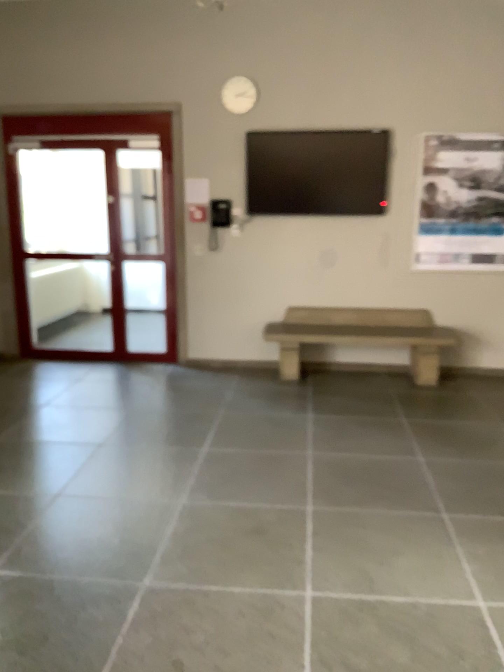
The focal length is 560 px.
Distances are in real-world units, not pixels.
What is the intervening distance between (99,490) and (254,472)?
0.88 m

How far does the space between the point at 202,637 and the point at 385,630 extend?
68 cm

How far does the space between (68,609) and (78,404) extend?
93.8 inches

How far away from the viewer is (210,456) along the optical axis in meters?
3.54

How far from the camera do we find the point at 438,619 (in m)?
2.16

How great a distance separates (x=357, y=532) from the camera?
2719 mm

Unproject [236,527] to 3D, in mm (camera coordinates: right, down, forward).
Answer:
(-72, 974, 2766)

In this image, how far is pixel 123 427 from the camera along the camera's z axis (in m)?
4.00

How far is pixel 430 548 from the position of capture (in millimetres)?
2600

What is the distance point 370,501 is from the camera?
301 cm

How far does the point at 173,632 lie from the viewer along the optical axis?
209 centimetres

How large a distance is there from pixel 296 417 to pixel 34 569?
7.28 feet

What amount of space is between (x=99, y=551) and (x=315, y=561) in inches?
38.4

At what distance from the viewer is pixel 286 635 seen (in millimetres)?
2066

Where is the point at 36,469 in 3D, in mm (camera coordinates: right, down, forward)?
(-1268, 836, 3346)

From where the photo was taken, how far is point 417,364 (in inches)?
193

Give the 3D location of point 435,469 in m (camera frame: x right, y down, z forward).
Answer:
(1.10, 0.84, 3.36)
